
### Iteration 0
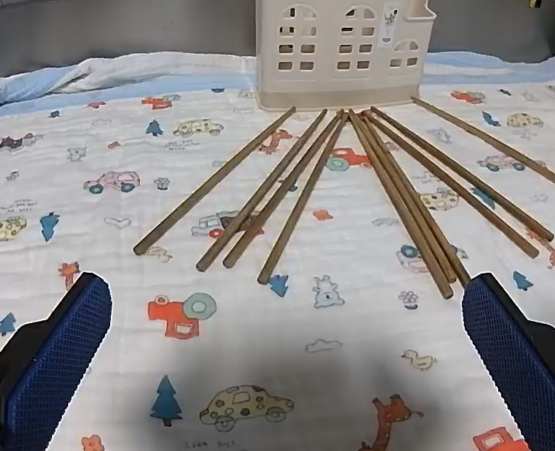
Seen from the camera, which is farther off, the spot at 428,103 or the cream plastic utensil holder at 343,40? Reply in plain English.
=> The spot at 428,103, by depth.
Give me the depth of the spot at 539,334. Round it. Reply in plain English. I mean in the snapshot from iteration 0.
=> The camera is 8 centimetres from the spot at 539,334.
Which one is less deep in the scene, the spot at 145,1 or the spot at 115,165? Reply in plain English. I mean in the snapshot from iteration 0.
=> I'd say the spot at 115,165.

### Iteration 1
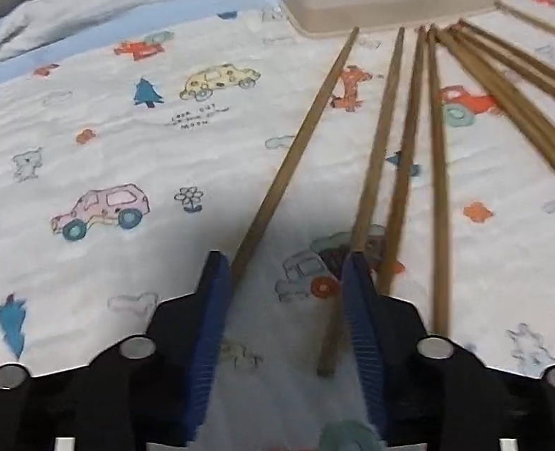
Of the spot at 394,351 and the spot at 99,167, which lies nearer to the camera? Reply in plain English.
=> The spot at 394,351, it seems.
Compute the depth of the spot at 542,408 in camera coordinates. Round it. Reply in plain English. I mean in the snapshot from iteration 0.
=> It's roughly 7 centimetres from the lens.
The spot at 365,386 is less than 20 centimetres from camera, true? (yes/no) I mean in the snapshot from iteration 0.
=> no
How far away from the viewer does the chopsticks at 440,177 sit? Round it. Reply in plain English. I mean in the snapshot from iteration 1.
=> Estimated at 21 centimetres.
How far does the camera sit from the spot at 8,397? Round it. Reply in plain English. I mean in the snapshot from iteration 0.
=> 7 centimetres.
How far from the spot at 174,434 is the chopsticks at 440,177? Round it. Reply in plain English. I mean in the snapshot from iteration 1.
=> 18 centimetres
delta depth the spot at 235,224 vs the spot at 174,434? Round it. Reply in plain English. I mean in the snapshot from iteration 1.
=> Roughly 13 centimetres farther from the camera.
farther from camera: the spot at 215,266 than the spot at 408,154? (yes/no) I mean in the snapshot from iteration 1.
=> no
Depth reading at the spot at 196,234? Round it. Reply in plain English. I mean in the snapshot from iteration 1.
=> Around 20 centimetres.
